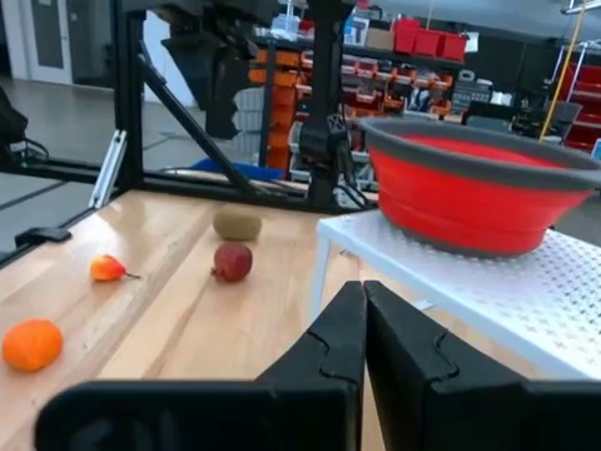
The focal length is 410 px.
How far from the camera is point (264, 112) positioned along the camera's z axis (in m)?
2.665

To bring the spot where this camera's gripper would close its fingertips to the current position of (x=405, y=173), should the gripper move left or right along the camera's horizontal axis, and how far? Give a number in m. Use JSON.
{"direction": "right", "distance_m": 0.059}

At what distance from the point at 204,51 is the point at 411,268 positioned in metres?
0.317

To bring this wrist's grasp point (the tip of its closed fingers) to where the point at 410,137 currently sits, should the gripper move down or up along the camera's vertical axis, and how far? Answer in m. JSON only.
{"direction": "up", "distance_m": 0.110}

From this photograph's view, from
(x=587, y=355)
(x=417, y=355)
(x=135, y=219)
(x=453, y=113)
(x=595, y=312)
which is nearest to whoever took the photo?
(x=417, y=355)

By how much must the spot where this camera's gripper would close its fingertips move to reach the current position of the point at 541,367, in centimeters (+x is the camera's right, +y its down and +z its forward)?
(11.5, 5.8, 10.3)

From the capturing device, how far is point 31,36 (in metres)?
5.207

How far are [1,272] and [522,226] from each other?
0.532m

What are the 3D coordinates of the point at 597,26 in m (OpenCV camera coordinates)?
(3.376, -2.254, 4.382)

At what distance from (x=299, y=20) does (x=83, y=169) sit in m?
2.195

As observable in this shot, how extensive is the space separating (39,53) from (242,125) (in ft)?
13.490

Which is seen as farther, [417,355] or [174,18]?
[174,18]

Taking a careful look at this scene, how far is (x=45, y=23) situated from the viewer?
203.47 inches

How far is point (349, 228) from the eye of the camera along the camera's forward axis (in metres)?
0.340

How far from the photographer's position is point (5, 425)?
0.948 feet

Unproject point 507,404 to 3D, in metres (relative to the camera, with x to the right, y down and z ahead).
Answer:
(0.019, 0.017, 0.036)

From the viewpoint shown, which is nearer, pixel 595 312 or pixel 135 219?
pixel 595 312

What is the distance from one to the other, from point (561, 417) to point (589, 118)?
5403 mm

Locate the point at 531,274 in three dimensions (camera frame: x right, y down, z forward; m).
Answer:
(0.172, 0.037, 0.290)

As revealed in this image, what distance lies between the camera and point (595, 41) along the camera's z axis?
4372 millimetres

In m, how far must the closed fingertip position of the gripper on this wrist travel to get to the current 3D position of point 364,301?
0.019

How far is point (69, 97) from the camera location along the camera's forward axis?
210.02 inches

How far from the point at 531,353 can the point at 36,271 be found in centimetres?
50.6

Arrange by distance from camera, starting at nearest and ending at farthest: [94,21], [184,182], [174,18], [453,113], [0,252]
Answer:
1. [174,18]
2. [184,182]
3. [0,252]
4. [453,113]
5. [94,21]

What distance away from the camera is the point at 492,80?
14.813 ft

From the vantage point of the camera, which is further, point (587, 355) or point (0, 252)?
point (0, 252)

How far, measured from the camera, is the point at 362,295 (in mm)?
94
